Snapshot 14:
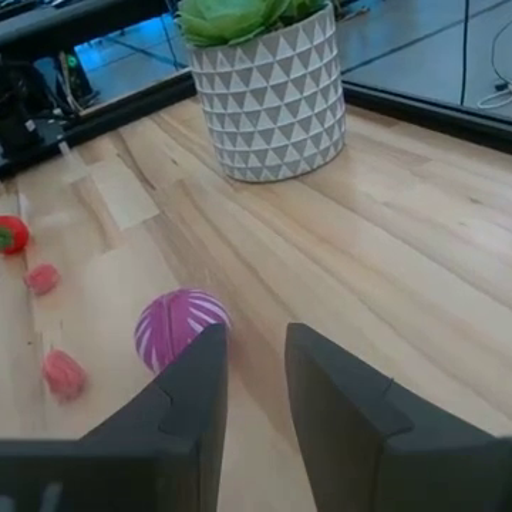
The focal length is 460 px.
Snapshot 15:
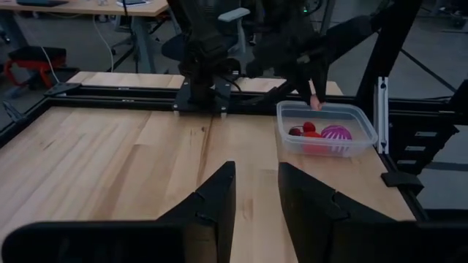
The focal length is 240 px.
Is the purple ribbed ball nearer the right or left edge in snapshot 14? Left.
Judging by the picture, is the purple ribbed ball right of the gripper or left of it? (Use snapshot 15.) Right.
